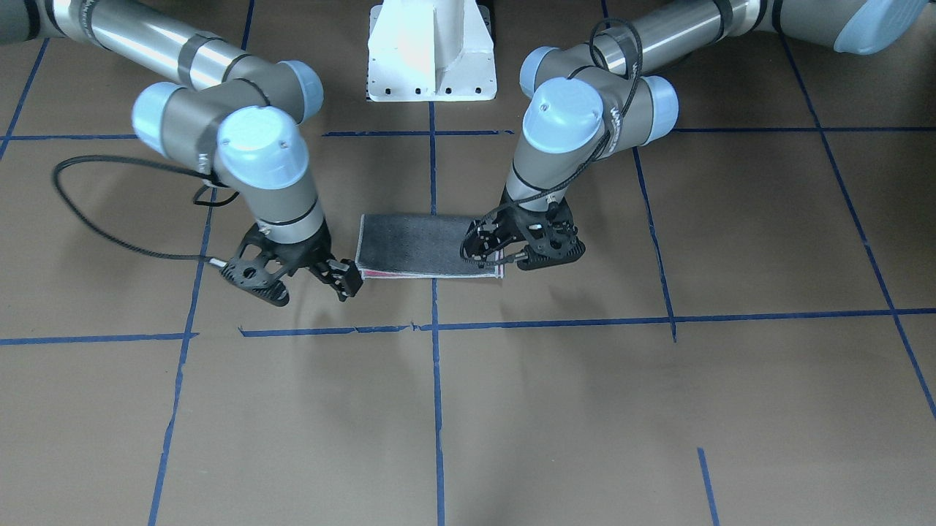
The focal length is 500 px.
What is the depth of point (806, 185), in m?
0.983
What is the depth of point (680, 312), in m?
0.865
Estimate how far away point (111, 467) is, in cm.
72.9
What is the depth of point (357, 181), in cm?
94.5
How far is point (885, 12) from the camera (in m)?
0.620
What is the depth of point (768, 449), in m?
0.778
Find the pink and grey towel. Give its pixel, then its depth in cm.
(390, 245), 88.3 cm
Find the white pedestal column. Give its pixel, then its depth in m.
(419, 50), 1.006 m
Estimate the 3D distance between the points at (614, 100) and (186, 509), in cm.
77.9
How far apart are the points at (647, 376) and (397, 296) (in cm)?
43.0
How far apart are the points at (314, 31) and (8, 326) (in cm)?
77.8
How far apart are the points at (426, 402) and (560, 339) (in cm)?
24.0
